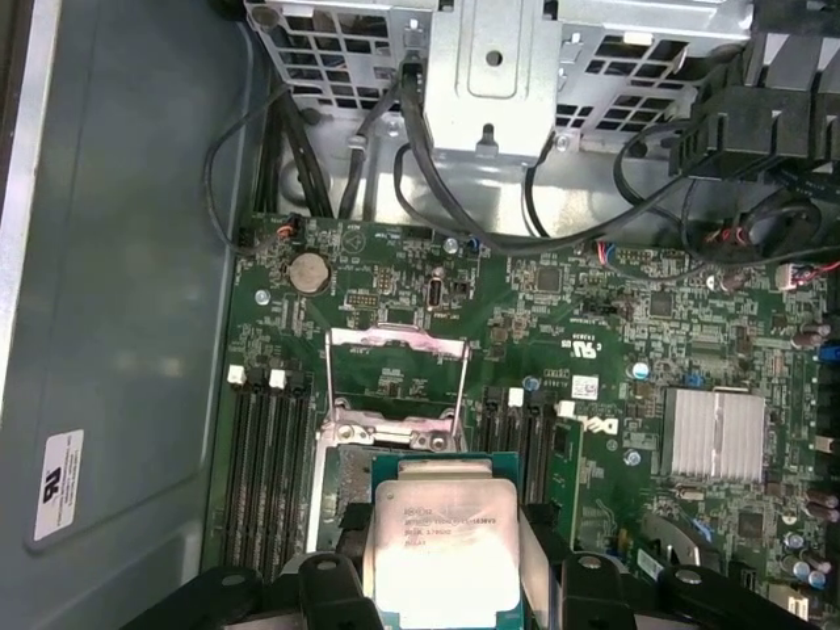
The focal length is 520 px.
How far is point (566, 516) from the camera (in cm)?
23.1
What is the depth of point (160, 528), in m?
0.222
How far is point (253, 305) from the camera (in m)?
0.269
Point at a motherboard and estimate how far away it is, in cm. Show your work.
Position in the image: (654, 407)
Edges: (221, 392), (815, 440)
Span in the image = sqrt((815 - 221)**2 + (440 - 392)**2) = 596 px
Real span ~ 30.0 cm
Depth = focal length * real span / span in the image = 520 * 30.0 / 596 = 26.2 cm
